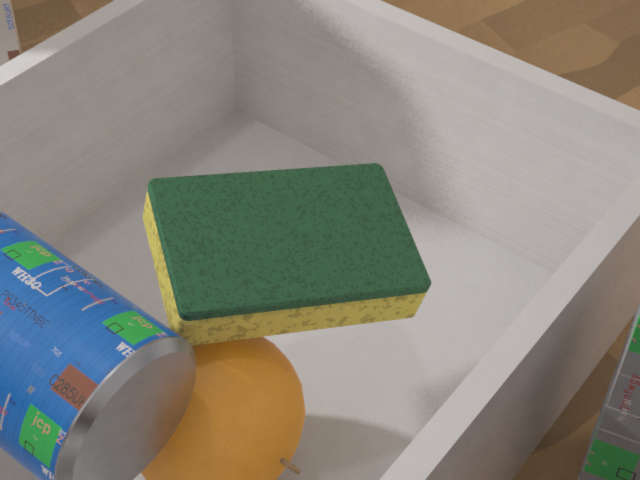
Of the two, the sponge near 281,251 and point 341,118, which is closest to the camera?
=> sponge near 281,251
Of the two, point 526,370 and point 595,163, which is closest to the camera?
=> point 526,370
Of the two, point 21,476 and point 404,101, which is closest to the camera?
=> point 21,476
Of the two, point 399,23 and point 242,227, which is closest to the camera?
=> point 242,227
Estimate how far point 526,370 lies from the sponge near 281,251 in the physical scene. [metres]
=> 0.116
